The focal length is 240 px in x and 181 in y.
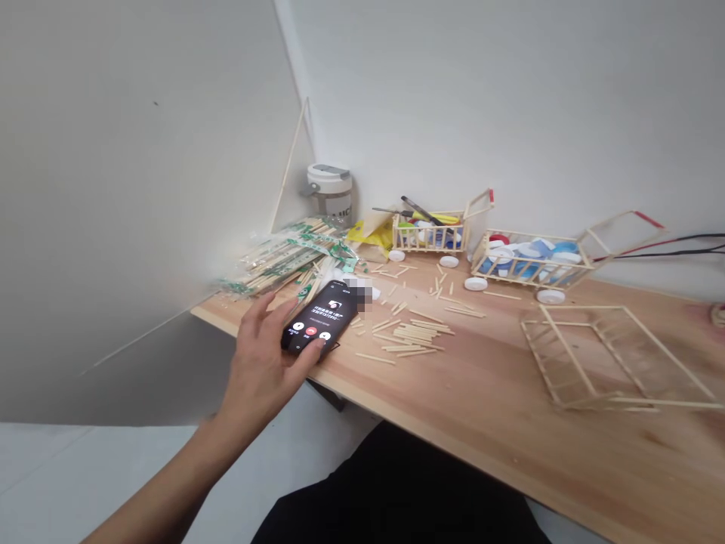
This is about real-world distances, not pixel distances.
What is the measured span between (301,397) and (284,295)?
0.530 metres

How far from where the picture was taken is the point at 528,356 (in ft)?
0.972

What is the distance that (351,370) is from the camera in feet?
0.966

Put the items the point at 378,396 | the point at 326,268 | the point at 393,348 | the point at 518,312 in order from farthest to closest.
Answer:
1. the point at 326,268
2. the point at 518,312
3. the point at 393,348
4. the point at 378,396

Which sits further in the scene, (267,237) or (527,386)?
(267,237)

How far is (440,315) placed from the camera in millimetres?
351

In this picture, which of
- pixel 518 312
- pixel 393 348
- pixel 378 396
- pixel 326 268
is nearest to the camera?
pixel 378 396

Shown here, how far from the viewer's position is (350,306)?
1.195 feet

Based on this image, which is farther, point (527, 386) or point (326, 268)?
point (326, 268)

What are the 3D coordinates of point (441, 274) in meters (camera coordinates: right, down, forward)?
(0.141, 0.006, 0.429)

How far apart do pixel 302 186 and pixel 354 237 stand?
163mm

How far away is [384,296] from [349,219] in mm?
255

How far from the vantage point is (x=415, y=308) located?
365 mm

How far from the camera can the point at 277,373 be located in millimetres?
231

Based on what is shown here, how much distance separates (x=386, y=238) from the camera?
47.9 cm

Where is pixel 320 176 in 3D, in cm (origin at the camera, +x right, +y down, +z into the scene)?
(-7.4, -22.0, 41.6)

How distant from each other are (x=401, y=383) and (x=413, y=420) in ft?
0.145

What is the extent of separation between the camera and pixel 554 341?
26.6 centimetres

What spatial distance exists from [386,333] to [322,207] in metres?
0.382

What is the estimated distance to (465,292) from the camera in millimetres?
387

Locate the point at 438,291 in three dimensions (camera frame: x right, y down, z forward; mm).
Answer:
(124, 42, 393)

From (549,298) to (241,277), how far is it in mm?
472
